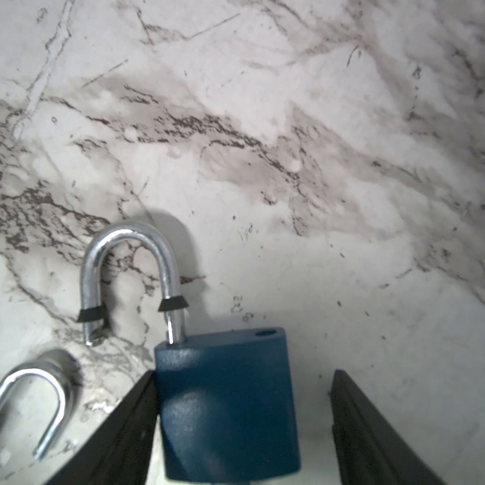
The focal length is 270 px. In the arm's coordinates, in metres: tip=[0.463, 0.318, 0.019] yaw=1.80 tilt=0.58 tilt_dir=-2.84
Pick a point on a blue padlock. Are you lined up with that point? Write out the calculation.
Blue padlock: at (228, 399)
Where the gripper would land: (245, 387)
Offset right in the picture ≈ -0.004 m
Offset up in the picture ≈ 0.001 m
Picture right, in the arm's axes = (cos(yaw), sin(yaw)) = (cos(1.80), sin(1.80)) = (-0.227, 0.974)
Picture up, in the arm's axes = (-sin(yaw), cos(yaw)) = (-0.974, -0.227)
Move = offset right · picture right + offset up · picture up = -0.004 · (-0.227, 0.974) + 0.001 · (-0.974, -0.227) = (0.000, -0.004) m
Target = tip + move = (0.463, 0.318) + (0.000, -0.004) = (0.463, 0.314) m
Distance to move = √(0.000² + (-0.004)²) = 0.004 m
Lined up (within 0.02 m)? 0.004 < 0.02, so yes
